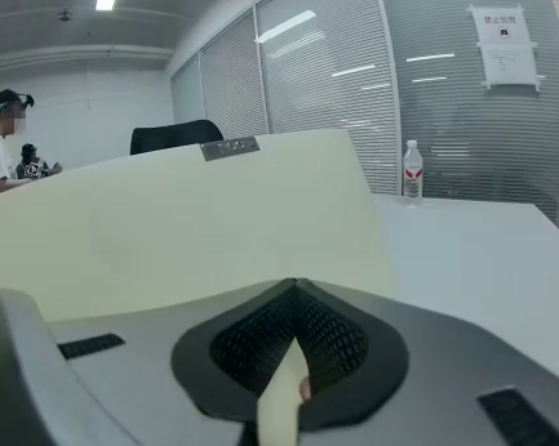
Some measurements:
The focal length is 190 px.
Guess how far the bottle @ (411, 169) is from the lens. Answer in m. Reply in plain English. In camera coordinates, the bottle @ (411, 169) has a depth of 0.515 m.
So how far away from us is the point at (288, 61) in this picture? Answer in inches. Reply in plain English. From the lens, the point at (288, 61) is about 46.5 in away.
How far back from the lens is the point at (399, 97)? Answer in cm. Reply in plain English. The camera sees the point at (399, 97) at a depth of 84.5 cm.
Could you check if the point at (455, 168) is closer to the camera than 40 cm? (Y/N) N
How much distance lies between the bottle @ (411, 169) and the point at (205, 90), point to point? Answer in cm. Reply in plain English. The distance of the bottle @ (411, 169) from the point at (205, 90) is about 236.5 cm.
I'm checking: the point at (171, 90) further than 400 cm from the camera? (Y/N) N
